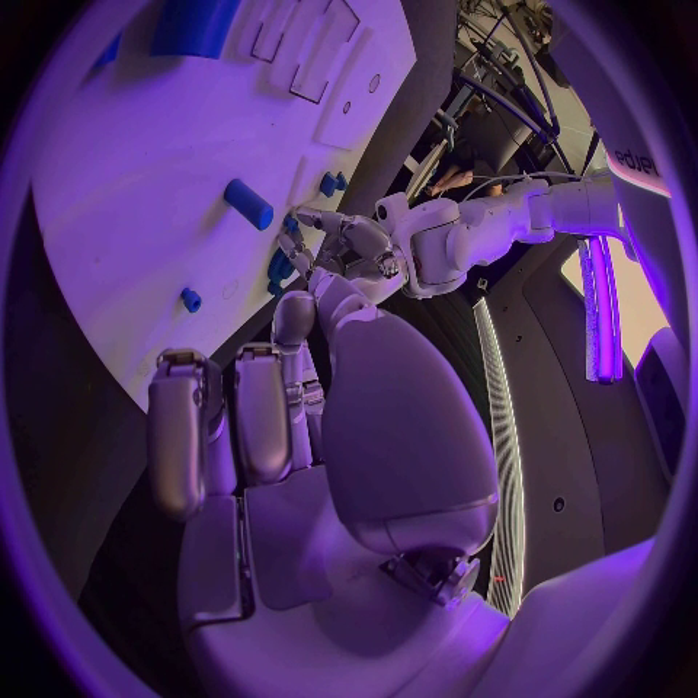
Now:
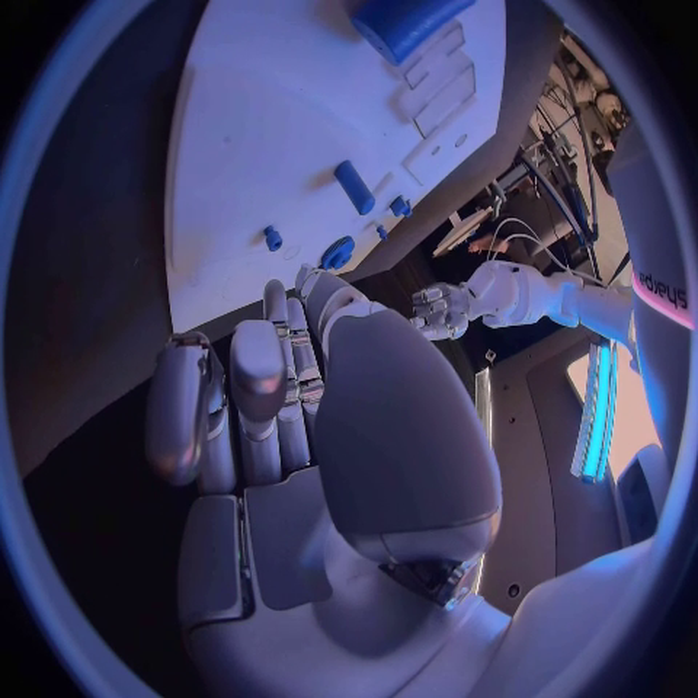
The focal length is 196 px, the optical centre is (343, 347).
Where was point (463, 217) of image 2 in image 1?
[419, 159]
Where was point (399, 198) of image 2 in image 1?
[326, 176]
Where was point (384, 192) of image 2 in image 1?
[304, 180]
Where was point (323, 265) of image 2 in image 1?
[273, 279]
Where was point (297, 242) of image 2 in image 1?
[226, 280]
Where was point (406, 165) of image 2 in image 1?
[317, 139]
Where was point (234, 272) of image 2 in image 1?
[177, 342]
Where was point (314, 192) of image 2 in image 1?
[216, 230]
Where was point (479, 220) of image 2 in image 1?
[436, 156]
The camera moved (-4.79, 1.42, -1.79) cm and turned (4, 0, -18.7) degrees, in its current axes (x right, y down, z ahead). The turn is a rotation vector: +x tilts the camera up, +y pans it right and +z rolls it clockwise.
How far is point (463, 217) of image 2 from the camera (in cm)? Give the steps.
In image 1: (419, 159)
Lens distortion: too large to triangulate
Estimated depth ≈ 141.6 cm
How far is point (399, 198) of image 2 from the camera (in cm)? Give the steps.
In image 1: (326, 176)
Lens distortion: too large to triangulate
Estimated depth ≈ 24.7 cm
